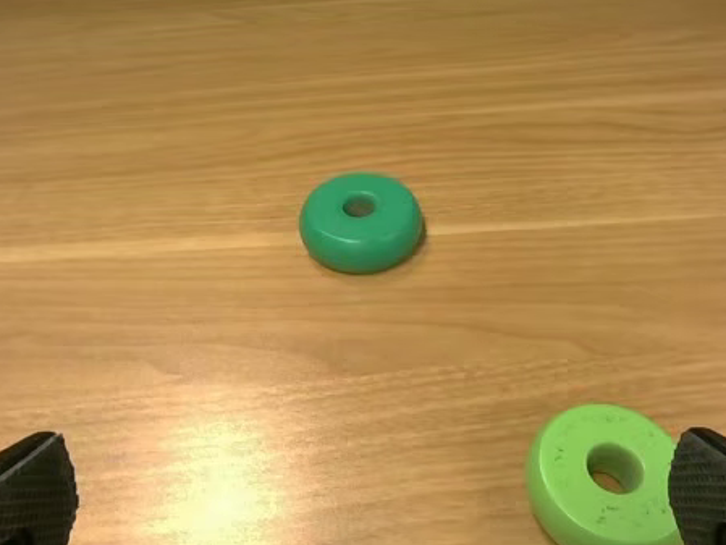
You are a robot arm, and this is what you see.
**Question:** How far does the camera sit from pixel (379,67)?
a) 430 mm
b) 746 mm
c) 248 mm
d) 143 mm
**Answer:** a) 430 mm

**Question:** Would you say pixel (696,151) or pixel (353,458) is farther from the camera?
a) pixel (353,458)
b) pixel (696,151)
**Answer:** b) pixel (696,151)

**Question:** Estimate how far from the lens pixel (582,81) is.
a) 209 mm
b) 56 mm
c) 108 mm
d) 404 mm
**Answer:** d) 404 mm

